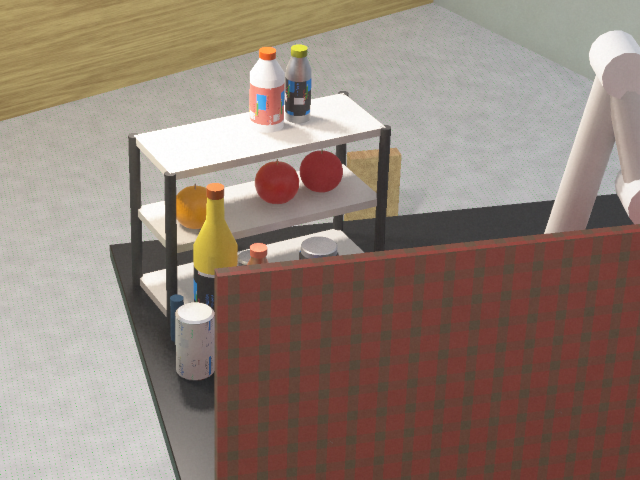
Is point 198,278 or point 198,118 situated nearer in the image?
point 198,278

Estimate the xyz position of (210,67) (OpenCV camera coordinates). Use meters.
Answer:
(-0.389, -0.612, 6.146)

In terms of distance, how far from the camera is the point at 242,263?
3050 mm

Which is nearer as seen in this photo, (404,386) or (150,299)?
(404,386)

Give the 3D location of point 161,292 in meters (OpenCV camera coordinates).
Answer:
(-0.291, 0.096, 3.177)

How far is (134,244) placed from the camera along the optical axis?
3.182 meters

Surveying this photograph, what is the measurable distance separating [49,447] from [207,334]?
1.399 m

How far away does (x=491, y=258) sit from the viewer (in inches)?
88.04

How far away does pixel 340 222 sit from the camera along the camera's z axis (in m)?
3.389

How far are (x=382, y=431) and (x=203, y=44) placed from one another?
3935mm

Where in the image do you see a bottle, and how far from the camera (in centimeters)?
(298, 86), 310.5 centimeters

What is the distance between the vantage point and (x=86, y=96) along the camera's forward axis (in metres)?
5.899

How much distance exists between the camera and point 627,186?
2682 millimetres

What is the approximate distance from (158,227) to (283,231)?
0.392 m

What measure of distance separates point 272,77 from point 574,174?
0.609 meters

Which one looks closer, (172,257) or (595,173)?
(595,173)

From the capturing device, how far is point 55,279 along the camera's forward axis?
4869mm

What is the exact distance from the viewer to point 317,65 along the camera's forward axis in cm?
618.8
